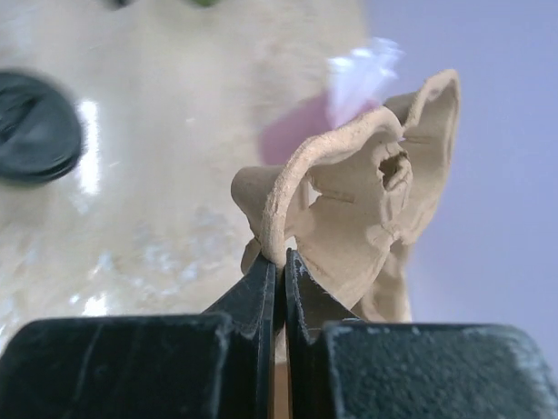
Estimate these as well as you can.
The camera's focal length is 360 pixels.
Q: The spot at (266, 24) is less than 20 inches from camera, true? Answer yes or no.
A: no
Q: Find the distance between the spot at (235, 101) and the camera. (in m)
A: 0.541 meters
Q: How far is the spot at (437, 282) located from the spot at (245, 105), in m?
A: 0.486 meters
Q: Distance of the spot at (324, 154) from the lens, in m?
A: 0.131 meters
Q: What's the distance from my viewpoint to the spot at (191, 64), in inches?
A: 19.9 inches
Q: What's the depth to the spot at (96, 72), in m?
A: 0.427 meters
